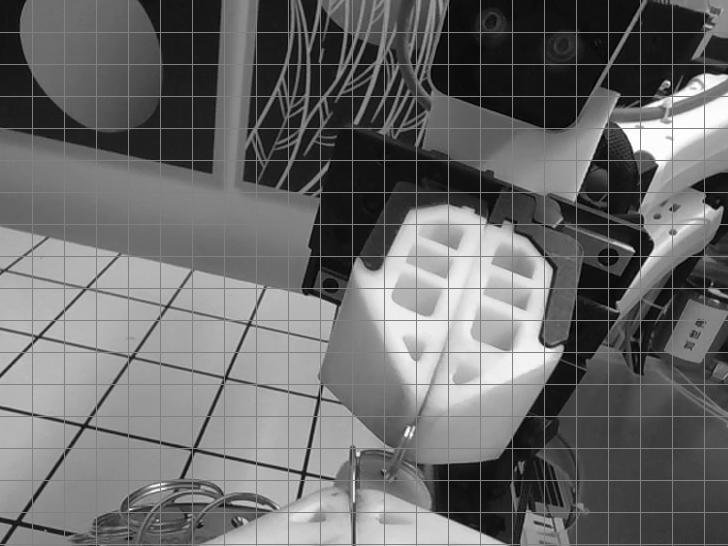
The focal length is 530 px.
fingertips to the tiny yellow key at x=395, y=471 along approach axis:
1.6 centimeters
